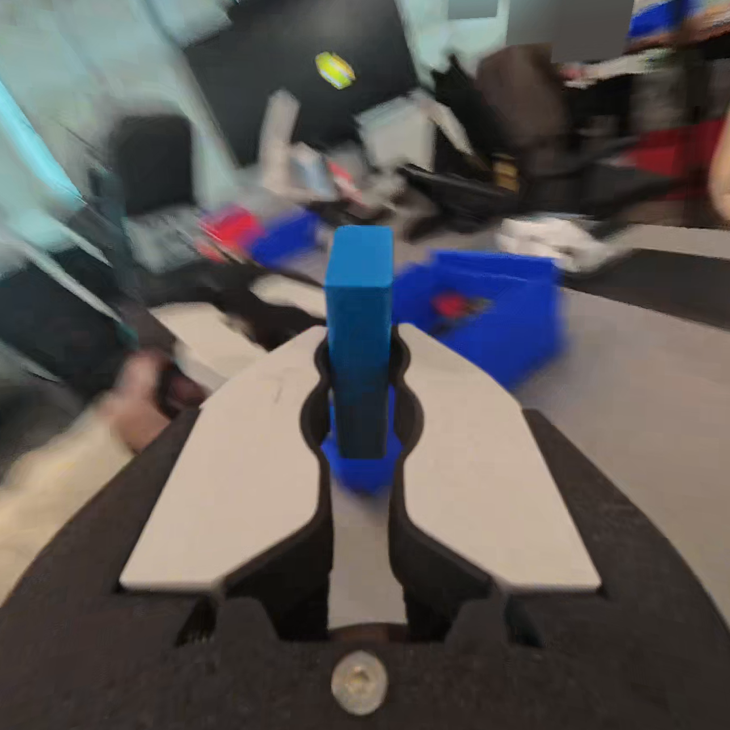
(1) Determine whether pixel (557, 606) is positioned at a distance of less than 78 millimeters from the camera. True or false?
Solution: True.
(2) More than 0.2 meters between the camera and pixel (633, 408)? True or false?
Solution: True.
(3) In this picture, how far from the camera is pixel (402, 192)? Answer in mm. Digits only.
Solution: 2059
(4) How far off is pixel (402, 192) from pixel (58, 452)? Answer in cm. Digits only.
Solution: 195.6
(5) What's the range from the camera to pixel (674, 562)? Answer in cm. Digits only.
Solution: 6.5
